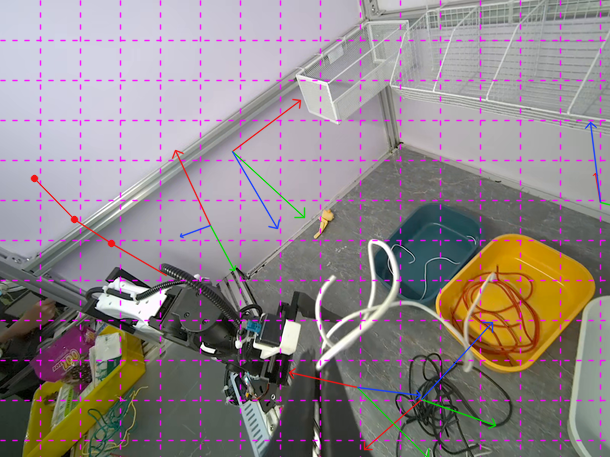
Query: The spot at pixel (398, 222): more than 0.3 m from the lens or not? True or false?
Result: True.
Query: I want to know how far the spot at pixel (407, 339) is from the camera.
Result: Approx. 0.543 m.
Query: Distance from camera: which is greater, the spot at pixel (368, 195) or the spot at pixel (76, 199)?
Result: The spot at pixel (368, 195).
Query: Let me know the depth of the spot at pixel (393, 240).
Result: Approx. 0.639 m.
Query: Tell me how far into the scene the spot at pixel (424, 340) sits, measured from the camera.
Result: Approx. 0.528 m.
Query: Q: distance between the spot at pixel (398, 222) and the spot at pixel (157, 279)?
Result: Approx. 0.709 m.
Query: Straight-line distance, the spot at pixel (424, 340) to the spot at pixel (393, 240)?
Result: Approx. 0.222 m.
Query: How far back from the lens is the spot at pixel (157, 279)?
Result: Approx. 0.756 m.
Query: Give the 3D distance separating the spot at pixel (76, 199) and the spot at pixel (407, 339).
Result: Approx. 0.767 m.
